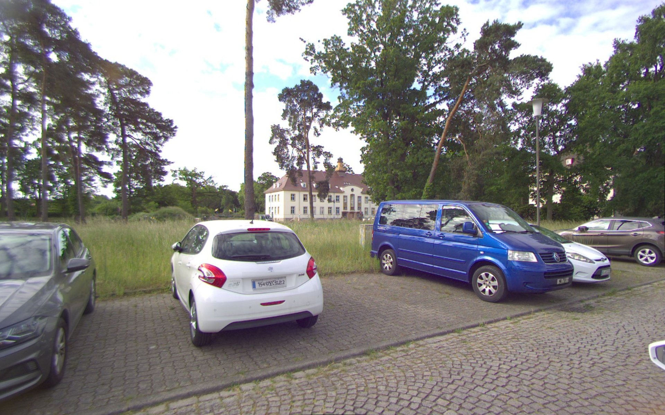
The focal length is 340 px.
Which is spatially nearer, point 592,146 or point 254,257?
point 254,257

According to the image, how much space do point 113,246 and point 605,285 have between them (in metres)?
13.2

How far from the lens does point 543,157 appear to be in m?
38.4

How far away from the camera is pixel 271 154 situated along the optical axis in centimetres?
5117

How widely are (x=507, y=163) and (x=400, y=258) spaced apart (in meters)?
36.9

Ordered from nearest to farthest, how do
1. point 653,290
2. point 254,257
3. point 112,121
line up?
point 254,257 < point 653,290 < point 112,121

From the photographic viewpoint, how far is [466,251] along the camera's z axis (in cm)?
693

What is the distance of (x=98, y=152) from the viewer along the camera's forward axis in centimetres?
4202

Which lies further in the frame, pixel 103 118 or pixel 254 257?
pixel 103 118

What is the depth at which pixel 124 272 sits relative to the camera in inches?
284

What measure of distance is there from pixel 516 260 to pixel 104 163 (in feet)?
143

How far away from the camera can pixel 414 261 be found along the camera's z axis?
8149 mm

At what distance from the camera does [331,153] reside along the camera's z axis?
5194cm

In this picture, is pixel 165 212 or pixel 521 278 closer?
pixel 521 278

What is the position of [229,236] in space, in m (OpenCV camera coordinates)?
(-1.39, 0.33, 4.46)

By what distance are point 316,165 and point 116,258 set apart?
46053 mm

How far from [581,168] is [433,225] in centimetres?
3889

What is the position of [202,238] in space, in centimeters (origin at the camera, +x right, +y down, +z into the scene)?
(-173, 35, 444)

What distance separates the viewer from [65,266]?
3784mm

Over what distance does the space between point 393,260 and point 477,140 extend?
2933cm

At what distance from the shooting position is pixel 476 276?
22.1ft

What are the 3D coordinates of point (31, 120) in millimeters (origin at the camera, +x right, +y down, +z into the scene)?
(-30296, -8626, 34071)

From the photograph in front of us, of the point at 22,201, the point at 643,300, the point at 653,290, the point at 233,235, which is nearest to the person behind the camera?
the point at 233,235
